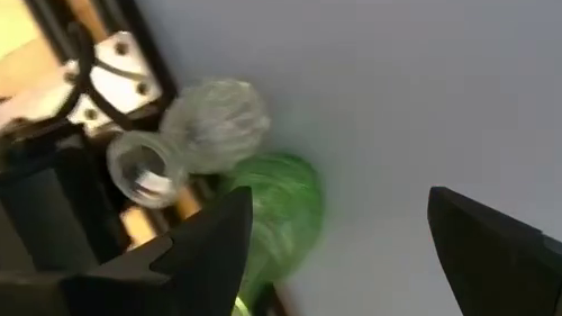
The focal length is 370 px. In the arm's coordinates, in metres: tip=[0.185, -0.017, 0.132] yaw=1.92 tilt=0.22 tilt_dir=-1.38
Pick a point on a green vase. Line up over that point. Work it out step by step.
Green vase: at (281, 178)
Where the gripper would land: (369, 101)
Gap right in the image: about -0.054 m
Gap up in the image: about -0.048 m
Image right, in the arm's axes = (cos(yaw), sin(yaw)) = (cos(1.92), sin(1.92)) = (-0.342, 0.940)
Image up, in the arm's axes = (-sin(yaw), cos(yaw)) = (-0.940, -0.342)
Move = gap right * image right + gap up * image up = -0.054 * (-0.342, 0.940) + (-0.048) * (-0.940, -0.342) = (0.064, -0.034) m
Target = tip + move = (0.185, -0.017) + (0.064, -0.034) = (0.249, -0.051) m
Distance to move = sqrt(0.064^2 + (-0.034)^2) = 0.072 m
Lined up to begin with (within 0.02 m)? 0.072 >= 0.02, so no
